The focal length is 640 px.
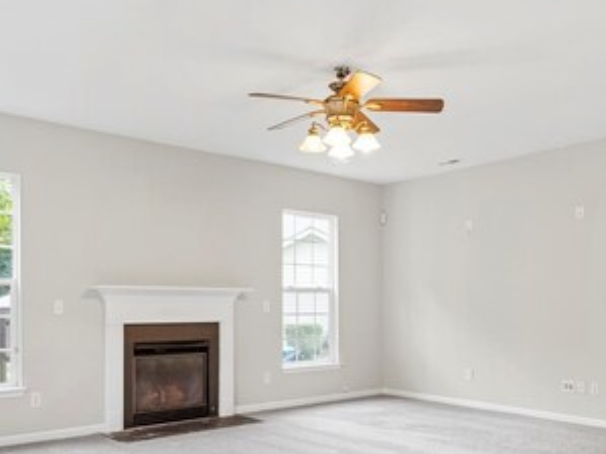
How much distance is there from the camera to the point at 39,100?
4.88 metres

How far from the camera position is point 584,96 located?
511cm

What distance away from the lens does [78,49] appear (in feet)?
13.0

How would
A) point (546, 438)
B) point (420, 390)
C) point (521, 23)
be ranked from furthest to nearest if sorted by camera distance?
point (420, 390) > point (546, 438) > point (521, 23)

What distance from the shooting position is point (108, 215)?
575cm

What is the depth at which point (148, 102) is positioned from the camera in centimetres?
499

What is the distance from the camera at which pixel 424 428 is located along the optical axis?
19.3ft

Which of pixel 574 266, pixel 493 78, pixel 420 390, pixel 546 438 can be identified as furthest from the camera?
pixel 420 390

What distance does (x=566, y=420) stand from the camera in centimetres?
636

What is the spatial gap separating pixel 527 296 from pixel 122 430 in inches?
168

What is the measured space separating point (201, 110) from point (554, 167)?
3.66 m

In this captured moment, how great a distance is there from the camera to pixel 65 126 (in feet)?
18.2

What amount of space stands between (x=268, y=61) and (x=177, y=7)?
0.86m

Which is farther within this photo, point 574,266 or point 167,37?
point 574,266

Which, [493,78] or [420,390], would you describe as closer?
[493,78]

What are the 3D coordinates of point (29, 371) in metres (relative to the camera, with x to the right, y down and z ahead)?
(-2.28, 1.20, 5.08)

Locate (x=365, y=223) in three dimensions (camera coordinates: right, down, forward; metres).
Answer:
(0.76, -0.01, 8.20)

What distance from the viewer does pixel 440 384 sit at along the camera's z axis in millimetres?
7518

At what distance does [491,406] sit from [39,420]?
4640mm

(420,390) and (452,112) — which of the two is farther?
(420,390)

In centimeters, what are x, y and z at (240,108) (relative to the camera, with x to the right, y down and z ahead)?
(-51, -92, 516)

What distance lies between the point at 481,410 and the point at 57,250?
4.63 metres

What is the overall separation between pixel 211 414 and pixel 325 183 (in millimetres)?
3040
